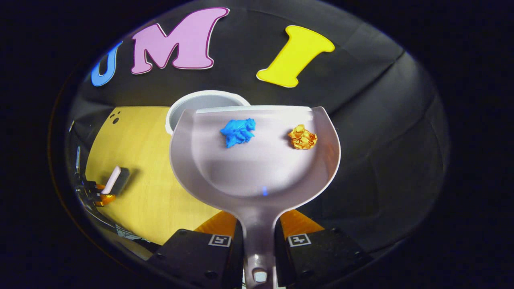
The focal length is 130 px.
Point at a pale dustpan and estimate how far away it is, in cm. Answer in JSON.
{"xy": [257, 176], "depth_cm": 16.7}
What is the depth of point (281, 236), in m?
0.08
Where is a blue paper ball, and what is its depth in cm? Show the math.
Position in the image: (237, 131)
Opposite edges: (223, 135), (255, 126)
Size in pixels = √((255 - 223)² + (135 - 126)²) = 33 px
Physical size ≈ 4.8 cm
Distance = focal length × physical size / size in pixels = 130 × 4.8 / 33 = 18.9 cm
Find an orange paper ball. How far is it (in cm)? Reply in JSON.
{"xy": [302, 137], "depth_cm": 17.2}
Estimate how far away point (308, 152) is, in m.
0.18
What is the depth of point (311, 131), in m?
0.19
